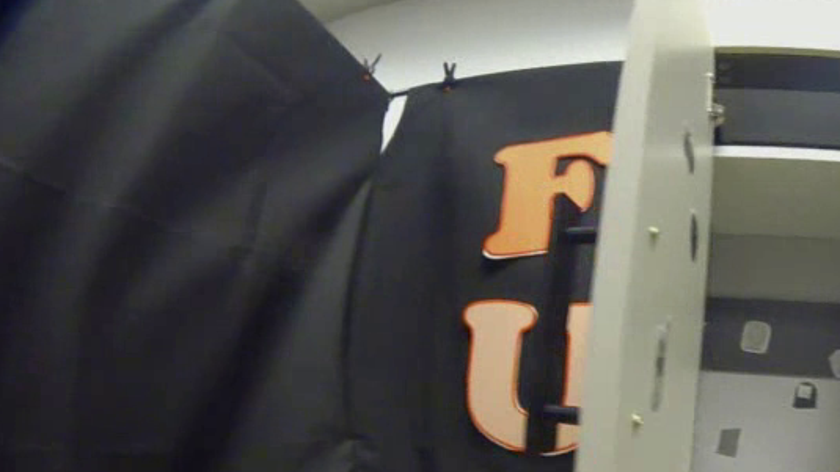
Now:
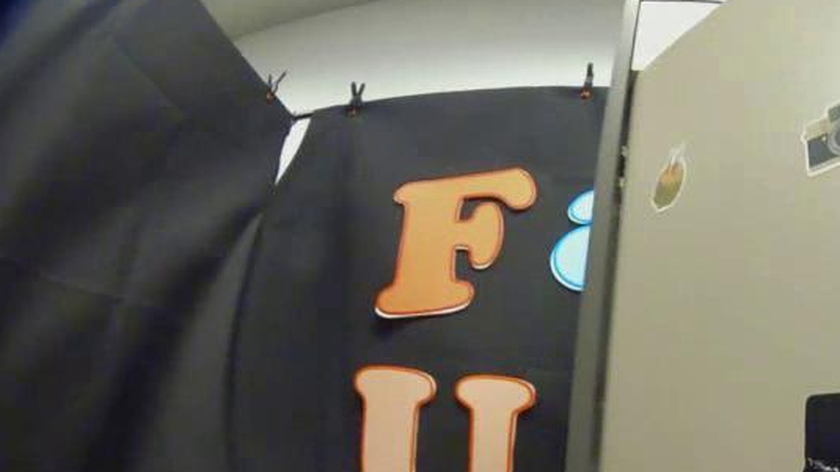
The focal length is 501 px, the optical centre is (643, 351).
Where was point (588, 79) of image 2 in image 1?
hidden
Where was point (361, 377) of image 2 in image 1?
[470, 310]
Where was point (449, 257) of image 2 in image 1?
[548, 207]
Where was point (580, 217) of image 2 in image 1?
hidden
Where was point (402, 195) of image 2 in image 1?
[501, 156]
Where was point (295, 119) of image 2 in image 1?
[394, 96]
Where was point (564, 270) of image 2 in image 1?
hidden
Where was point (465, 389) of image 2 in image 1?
[564, 317]
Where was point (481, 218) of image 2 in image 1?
[574, 174]
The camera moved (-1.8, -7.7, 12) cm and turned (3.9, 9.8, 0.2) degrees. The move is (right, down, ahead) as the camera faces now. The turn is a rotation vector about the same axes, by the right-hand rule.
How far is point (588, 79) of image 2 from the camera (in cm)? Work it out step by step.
Same point in image 1: hidden, so can't triangulate
Depth by eye ≈ 98.2 cm
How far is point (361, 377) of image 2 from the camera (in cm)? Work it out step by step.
Same point in image 1: (470, 310)
Lens distortion: too large to triangulate
Depth by eye ≈ 77.4 cm
